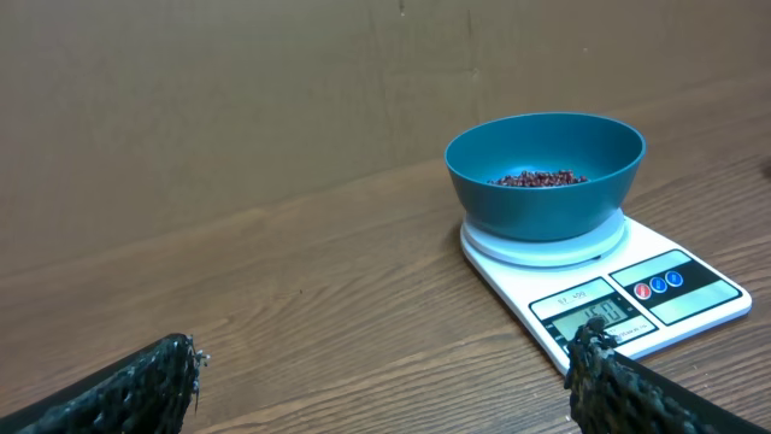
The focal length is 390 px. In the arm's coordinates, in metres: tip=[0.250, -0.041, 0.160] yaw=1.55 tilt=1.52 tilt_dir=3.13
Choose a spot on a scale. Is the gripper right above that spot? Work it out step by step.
Scale: pixel (617, 273)
Spot straight below the gripper: below the image
Gap right in the image ~ 0.159 m
Gap up in the image ~ 0.181 m
Image right, in the arm's axes = (cos(yaw), sin(yaw)) = (cos(1.55), sin(1.55)) = (0.021, 1.000)
Image up, in the arm's axes = (-sin(yaw), cos(yaw)) = (-1.000, 0.021)
Move = gap right * image right + gap up * image up = 0.159 * (0.021, 1.000) + 0.181 * (-1.000, 0.021) = (-0.178, 0.163) m
New position = tip + move = (0.250, -0.041) + (-0.178, 0.163) = (0.072, 0.122) m
Distance to move = sqrt((-0.178)**2 + 0.163**2) = 0.241 m
Lined up (within 0.02 m)? 0.241 >= 0.02, so no
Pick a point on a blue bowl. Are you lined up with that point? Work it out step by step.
Blue bowl: pixel (584, 144)
Spot straight below the gripper: below the image
Gap right in the image ~ 0.186 m
Gap up in the image ~ 0.311 m
Image right, in the arm's axes = (cos(yaw), sin(yaw)) = (cos(1.55), sin(1.55)) = (0.021, 1.000)
Image up, in the arm's axes = (-sin(yaw), cos(yaw)) = (-1.000, 0.021)
Move = gap right * image right + gap up * image up = 0.186 * (0.021, 1.000) + 0.311 * (-1.000, 0.021) = (-0.307, 0.193) m
New position = tip + move = (0.250, -0.041) + (-0.307, 0.193) = (-0.057, 0.152) m
Distance to move = sqrt((-0.307)**2 + 0.193**2) = 0.363 m
Lined up (within 0.02 m)? 0.363 >= 0.02, so no
